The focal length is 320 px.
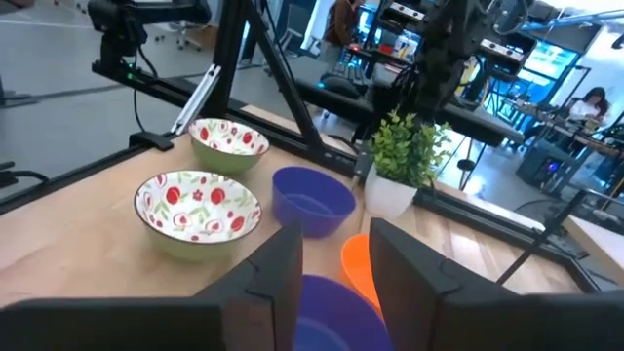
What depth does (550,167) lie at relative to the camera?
154.10 inches

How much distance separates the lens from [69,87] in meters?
2.274

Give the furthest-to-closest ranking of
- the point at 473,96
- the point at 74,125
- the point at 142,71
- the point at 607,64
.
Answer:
the point at 607,64 → the point at 74,125 → the point at 473,96 → the point at 142,71

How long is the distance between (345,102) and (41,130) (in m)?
1.814

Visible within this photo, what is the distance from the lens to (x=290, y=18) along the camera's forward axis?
376.1 cm

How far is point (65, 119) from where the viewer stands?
75.97 inches

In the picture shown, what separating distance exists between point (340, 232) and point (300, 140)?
262mm

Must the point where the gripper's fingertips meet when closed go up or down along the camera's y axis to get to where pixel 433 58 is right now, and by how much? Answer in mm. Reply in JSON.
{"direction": "up", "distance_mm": 176}

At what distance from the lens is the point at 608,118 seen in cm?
364.2

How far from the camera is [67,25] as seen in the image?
353.1 centimetres

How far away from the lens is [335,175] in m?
0.589

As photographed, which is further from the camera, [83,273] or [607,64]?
[607,64]

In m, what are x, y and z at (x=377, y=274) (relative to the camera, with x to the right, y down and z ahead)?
(0.020, 0.029, 0.095)

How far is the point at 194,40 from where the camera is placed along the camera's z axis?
407.4 centimetres

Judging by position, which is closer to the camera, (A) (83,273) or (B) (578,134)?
(A) (83,273)

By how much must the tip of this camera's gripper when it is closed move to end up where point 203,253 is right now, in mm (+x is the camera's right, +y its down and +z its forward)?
(-107, 48, 176)

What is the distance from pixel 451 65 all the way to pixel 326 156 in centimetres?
27.0

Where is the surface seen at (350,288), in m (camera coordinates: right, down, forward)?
(0.036, 0.098, 0.283)

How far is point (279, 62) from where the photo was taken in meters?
0.582

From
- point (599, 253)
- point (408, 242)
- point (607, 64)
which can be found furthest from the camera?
point (607, 64)

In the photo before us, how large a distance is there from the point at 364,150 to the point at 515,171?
4.554m

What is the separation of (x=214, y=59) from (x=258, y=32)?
9.8 cm

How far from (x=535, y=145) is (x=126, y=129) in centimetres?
457.7

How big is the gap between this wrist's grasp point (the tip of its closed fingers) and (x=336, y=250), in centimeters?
30.2

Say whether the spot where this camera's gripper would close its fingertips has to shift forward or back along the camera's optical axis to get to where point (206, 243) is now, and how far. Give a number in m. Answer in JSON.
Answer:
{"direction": "forward", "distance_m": 0.164}

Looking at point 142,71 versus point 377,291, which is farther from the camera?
point 142,71

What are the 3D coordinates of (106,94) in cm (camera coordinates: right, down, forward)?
(-157.1, -65.6, 242.2)
